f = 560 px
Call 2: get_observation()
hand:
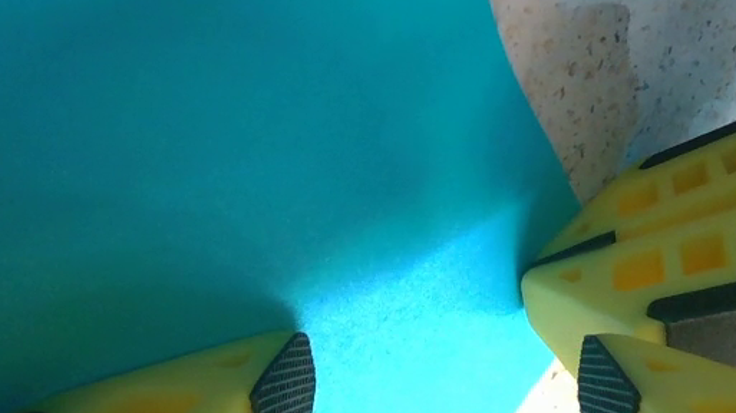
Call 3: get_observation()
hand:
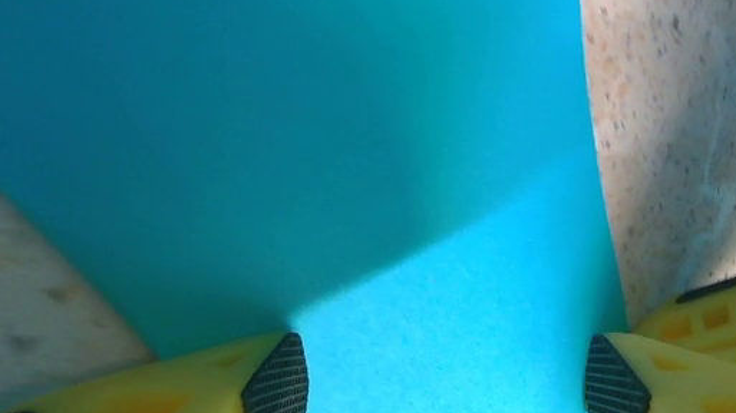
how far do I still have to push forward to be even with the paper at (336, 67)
17 mm

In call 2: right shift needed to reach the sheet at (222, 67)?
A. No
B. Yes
A

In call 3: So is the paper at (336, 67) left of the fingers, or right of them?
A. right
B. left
B

